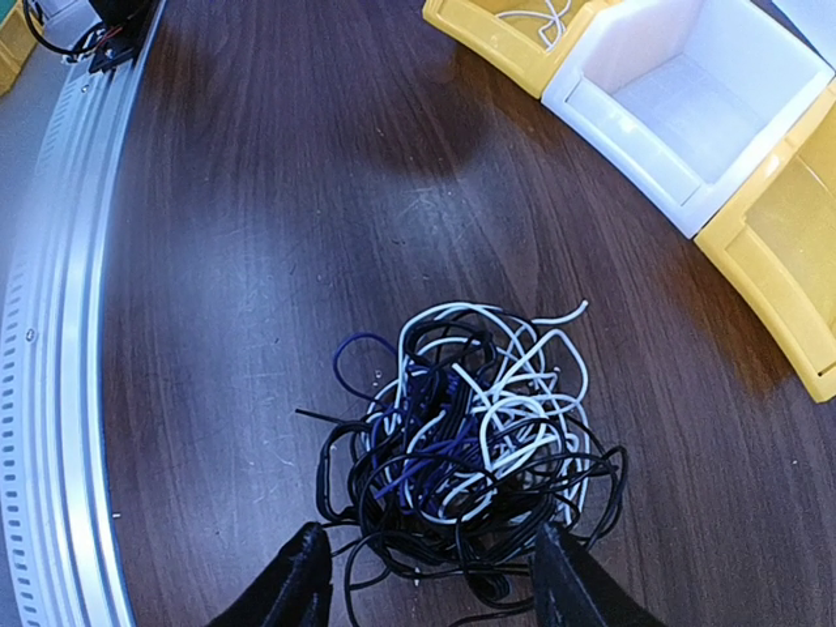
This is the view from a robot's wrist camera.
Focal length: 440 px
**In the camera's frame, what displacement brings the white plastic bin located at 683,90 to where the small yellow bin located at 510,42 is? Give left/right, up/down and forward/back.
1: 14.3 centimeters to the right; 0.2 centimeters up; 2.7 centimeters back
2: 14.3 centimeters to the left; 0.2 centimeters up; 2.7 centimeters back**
2

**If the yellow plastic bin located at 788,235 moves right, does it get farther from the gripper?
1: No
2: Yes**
2

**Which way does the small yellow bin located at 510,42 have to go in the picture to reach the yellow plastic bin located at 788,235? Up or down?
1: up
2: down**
2

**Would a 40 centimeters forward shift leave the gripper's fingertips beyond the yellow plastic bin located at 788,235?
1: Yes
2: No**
1

